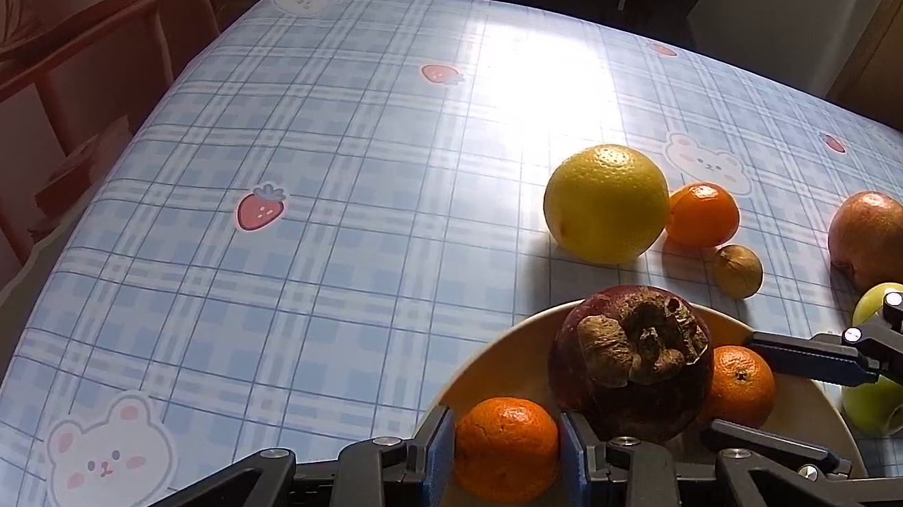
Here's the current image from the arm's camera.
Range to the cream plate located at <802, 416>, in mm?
192 millimeters

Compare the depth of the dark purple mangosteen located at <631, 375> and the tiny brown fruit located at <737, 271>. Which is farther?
the tiny brown fruit

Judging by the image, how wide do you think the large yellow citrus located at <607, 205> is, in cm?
5.7 centimeters

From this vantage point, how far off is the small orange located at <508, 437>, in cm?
14.1 centimeters

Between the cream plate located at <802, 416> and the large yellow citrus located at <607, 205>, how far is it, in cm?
12.7 centimeters

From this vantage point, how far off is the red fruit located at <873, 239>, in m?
0.242 meters

